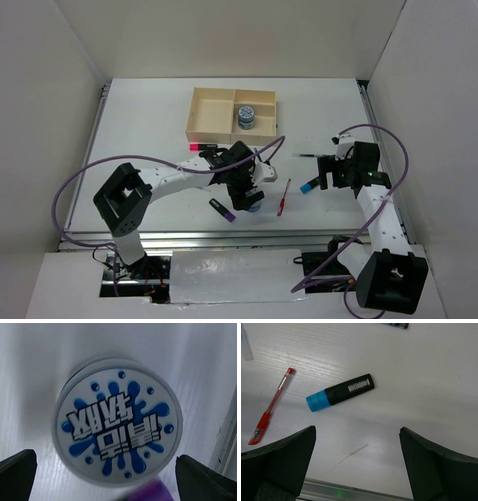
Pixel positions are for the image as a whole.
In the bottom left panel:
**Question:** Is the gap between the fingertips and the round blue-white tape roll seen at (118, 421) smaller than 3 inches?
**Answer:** Yes

